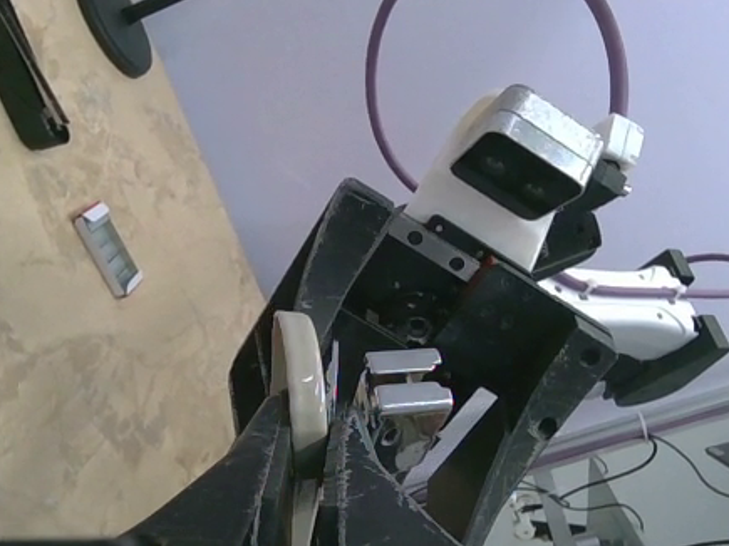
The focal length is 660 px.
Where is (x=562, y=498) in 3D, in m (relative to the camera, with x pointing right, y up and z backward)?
(0.310, -0.353, -1.009)

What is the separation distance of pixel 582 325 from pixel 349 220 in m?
0.100

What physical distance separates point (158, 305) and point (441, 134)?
0.432m

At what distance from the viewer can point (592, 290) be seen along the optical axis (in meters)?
0.467

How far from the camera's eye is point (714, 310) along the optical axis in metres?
0.862

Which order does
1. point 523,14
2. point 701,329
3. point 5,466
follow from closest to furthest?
point 5,466 < point 701,329 < point 523,14

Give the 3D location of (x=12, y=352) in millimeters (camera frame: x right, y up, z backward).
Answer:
(-208, -47, -378)

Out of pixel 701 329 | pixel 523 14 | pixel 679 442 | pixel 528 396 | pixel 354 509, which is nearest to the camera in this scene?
pixel 354 509

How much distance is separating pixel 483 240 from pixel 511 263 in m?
0.015

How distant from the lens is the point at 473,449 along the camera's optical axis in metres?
0.261

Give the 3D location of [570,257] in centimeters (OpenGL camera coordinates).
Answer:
(10.5, 0.8, -33.6)

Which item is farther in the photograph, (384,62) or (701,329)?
(384,62)

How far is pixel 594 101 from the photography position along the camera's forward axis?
31.90 inches

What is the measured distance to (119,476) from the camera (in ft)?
1.427

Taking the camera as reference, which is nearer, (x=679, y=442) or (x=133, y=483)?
(x=133, y=483)

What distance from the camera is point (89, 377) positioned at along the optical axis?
0.443m

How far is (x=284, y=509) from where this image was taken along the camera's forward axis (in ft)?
0.274

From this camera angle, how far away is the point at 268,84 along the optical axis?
0.836 m

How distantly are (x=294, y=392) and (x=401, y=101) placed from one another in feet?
2.447

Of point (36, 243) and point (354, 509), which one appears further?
point (36, 243)

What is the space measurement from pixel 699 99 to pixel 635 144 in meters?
0.651

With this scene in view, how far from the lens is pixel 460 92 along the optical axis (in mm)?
821

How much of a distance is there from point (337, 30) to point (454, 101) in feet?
0.550
